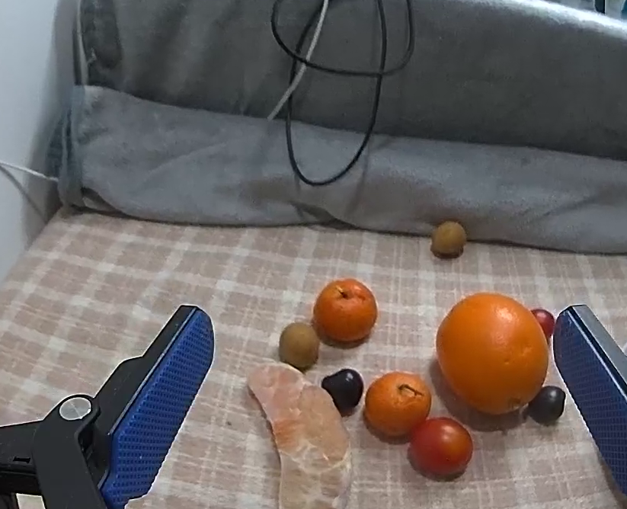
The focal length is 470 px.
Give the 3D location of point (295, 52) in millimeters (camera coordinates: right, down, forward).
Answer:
(-18, -163, 360)

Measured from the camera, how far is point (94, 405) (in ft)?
0.259

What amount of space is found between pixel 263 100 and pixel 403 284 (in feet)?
0.648

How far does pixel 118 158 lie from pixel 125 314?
5.46 inches

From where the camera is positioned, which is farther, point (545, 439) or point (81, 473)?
point (545, 439)

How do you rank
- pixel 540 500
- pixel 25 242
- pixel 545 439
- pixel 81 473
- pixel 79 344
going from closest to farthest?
pixel 81 473
pixel 540 500
pixel 545 439
pixel 79 344
pixel 25 242

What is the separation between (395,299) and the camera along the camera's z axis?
1.108 feet

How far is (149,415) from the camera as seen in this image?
8.5 centimetres

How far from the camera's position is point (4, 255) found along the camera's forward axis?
32.8 centimetres

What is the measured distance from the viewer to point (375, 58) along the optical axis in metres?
0.356

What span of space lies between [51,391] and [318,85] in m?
0.313

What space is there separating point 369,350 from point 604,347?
0.223 metres

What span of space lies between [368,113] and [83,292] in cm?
27.5

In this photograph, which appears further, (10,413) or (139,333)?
(139,333)

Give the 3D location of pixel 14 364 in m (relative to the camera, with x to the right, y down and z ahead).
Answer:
(-0.200, 0.080, 0.261)

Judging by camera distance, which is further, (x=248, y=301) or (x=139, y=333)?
(x=248, y=301)

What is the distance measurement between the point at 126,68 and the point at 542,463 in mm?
441

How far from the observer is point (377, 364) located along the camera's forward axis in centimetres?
29.4

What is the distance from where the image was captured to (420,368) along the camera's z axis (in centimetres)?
29.1

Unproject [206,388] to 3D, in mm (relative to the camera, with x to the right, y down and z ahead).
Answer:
(-65, 81, 270)

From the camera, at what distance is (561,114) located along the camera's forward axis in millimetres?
365

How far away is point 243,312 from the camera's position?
0.320 m

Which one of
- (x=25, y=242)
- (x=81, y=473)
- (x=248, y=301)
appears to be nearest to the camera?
(x=81, y=473)
